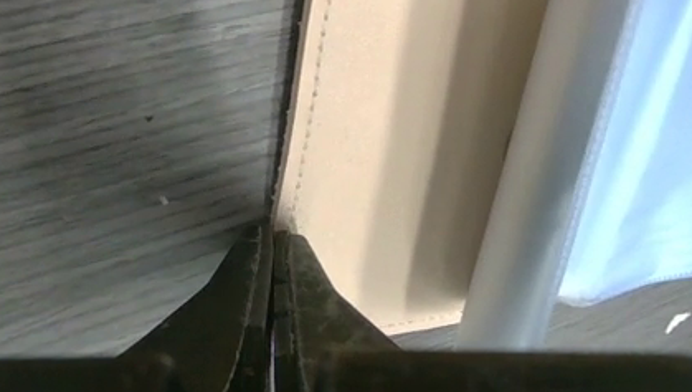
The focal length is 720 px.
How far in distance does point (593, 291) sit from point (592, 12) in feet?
0.290

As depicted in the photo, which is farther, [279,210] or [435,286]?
[435,286]

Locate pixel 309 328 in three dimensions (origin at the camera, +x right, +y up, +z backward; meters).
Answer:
(-0.005, -0.016, -0.091)

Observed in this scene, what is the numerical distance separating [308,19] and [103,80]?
38 mm

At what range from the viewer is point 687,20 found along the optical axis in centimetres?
16.4

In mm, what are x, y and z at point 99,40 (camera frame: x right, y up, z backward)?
(-41, 26, -113)

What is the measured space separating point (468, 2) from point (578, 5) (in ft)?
0.067

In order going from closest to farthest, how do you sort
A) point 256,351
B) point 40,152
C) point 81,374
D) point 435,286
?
point 81,374 → point 256,351 → point 40,152 → point 435,286

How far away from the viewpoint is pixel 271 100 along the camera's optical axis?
134mm

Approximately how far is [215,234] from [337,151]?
0.099 ft

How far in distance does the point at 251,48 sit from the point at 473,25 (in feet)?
0.149

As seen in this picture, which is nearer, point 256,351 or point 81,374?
point 81,374

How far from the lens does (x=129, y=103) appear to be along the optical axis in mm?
122

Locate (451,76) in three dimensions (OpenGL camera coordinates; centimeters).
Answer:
(2.1, 2.4, -14.7)

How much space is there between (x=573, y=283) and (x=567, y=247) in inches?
1.49

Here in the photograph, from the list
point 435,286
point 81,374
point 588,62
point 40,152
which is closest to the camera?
point 81,374

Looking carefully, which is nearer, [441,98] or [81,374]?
[81,374]

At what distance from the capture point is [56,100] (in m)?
0.115

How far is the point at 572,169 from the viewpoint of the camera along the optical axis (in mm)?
148

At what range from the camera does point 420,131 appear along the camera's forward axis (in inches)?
5.92

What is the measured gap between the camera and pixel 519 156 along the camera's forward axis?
15.3cm

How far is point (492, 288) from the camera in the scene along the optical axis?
0.164 metres

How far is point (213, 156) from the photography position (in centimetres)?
13.5
